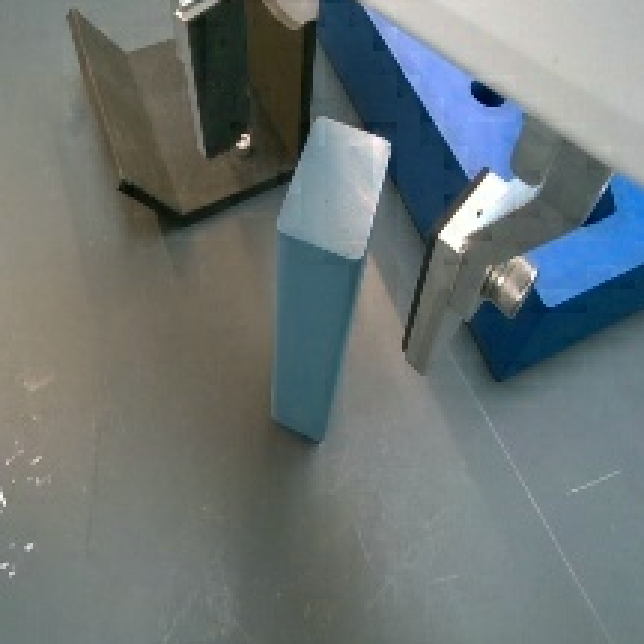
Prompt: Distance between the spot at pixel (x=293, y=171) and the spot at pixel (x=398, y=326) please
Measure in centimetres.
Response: 9.3cm

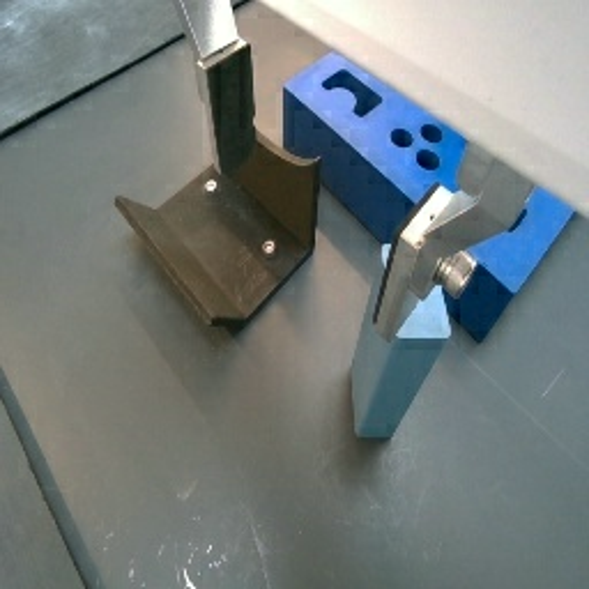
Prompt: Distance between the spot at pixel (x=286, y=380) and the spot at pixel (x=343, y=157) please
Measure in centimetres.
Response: 14.7cm

